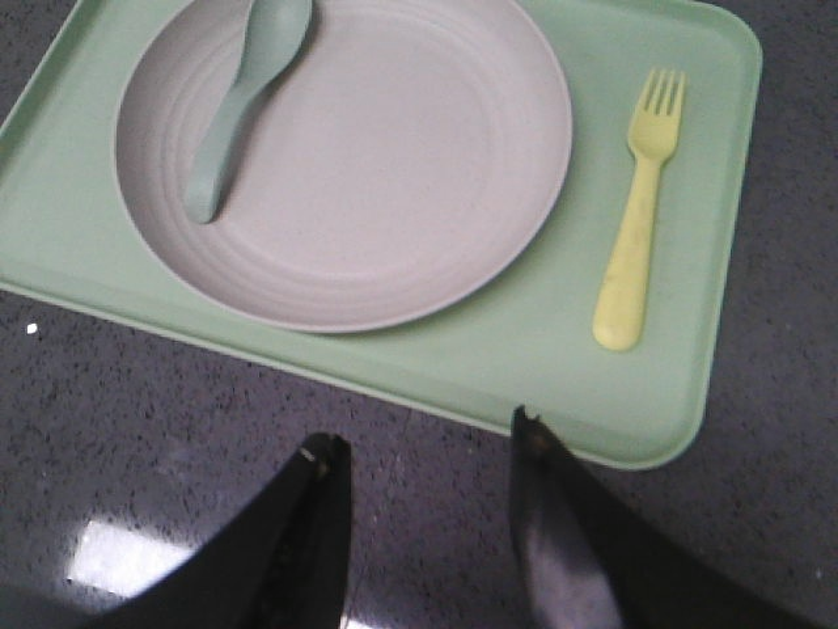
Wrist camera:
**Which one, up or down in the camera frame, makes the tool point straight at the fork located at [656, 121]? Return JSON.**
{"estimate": "up"}

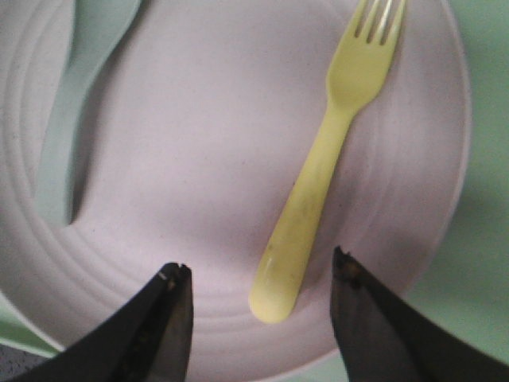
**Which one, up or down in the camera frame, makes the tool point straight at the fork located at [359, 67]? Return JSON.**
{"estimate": "up"}

